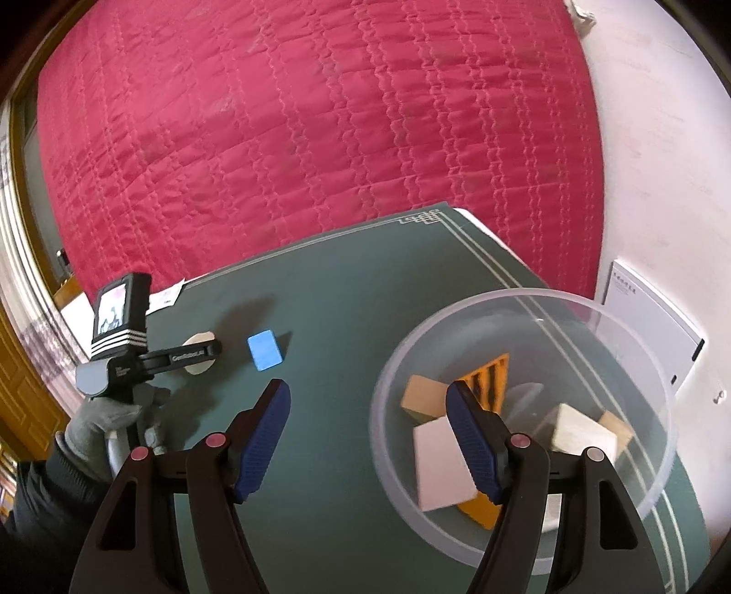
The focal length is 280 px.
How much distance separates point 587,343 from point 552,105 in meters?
0.607

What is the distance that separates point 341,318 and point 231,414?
0.163 metres

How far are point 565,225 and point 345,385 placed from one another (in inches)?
27.81

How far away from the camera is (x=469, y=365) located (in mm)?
219

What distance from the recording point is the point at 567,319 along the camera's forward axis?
0.693ft

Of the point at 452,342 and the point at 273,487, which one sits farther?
the point at 452,342

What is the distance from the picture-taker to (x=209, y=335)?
1.072 ft

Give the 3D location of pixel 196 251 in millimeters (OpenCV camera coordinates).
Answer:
(-417, -142, 591)

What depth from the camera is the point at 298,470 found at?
18.1 centimetres

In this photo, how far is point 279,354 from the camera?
28.9 centimetres

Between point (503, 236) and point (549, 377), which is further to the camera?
point (503, 236)

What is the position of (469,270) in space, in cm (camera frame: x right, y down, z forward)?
(13.1, -5.0, 33.8)

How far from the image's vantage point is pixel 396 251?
42.8 centimetres

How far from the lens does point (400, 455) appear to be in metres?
0.155

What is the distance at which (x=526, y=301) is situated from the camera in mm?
228

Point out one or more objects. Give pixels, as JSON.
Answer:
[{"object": "white wall", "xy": [662, 161]}, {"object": "flat white panel", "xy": [649, 315]}, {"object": "clear plastic bowl", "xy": [525, 300]}]

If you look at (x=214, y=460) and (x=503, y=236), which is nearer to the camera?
(x=214, y=460)

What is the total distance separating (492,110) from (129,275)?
683mm
